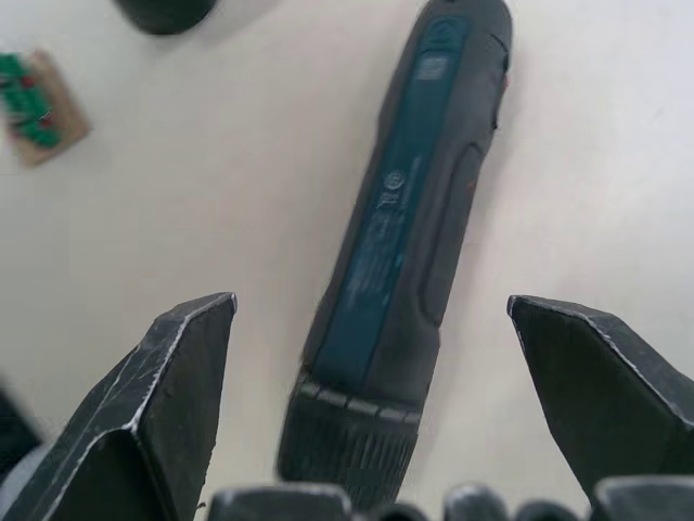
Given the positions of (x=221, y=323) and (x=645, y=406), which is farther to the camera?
(x=221, y=323)

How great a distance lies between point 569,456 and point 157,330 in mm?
79

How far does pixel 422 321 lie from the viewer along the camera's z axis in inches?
4.37

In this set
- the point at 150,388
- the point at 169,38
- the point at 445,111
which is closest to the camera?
the point at 150,388

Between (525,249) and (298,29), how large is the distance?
0.418ft

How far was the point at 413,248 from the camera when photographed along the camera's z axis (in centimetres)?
11.1

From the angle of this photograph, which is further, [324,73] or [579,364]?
[324,73]

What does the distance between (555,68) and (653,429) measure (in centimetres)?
13.7

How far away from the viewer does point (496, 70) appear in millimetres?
131

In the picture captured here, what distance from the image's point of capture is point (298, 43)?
17.5cm

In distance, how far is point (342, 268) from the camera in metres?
0.116

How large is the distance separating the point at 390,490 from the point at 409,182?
7.8 cm

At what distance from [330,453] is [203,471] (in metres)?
0.031

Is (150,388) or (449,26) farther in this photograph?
(449,26)

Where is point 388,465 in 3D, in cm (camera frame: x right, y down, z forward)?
(0.9, 5.0, 10.4)

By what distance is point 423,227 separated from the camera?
11.3 centimetres

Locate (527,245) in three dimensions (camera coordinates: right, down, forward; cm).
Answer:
(5.9, -0.5, 14.3)

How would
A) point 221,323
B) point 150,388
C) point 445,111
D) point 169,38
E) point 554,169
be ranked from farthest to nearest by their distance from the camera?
point 169,38 > point 554,169 > point 445,111 > point 221,323 > point 150,388

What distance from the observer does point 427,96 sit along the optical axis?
4.89 inches

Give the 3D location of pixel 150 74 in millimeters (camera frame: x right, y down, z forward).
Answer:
(-87, -80, 182)

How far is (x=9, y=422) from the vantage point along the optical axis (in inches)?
6.03

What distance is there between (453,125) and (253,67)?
0.322 ft

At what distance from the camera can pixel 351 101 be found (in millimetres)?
166
